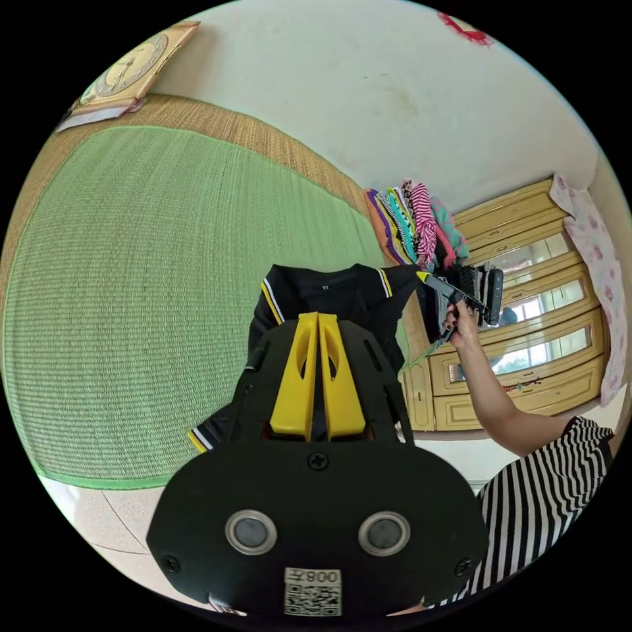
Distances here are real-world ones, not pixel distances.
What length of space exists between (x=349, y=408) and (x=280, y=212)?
0.431m

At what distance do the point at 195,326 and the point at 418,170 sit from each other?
47.41 inches

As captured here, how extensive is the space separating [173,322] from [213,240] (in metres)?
0.147

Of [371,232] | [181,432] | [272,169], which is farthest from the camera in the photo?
[371,232]

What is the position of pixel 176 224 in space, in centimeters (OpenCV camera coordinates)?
(-22.2, -15.0, 21.1)

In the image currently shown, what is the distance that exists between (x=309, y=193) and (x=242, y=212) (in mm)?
276

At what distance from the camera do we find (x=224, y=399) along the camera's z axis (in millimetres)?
217

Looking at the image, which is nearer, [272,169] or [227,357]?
[227,357]

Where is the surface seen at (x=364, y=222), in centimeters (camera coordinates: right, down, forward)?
(18.6, -42.1, 70.7)

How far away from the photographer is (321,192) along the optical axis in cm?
52.7

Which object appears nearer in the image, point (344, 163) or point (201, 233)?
point (201, 233)

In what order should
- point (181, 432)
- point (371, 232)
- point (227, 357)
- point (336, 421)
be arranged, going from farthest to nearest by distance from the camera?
point (371, 232), point (227, 357), point (181, 432), point (336, 421)

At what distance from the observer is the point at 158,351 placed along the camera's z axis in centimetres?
17.2

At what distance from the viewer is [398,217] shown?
0.710 metres

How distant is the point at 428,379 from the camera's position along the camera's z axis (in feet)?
4.400

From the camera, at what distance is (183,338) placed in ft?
0.653

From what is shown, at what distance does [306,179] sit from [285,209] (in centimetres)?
21.1

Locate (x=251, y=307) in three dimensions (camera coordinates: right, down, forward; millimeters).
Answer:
(-110, -24, 284)

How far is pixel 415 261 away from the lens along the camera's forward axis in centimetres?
85.4

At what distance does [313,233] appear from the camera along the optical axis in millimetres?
444

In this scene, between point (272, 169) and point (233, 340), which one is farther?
point (272, 169)

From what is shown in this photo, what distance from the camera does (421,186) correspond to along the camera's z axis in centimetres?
61.9

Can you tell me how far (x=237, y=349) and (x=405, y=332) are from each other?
0.652 m
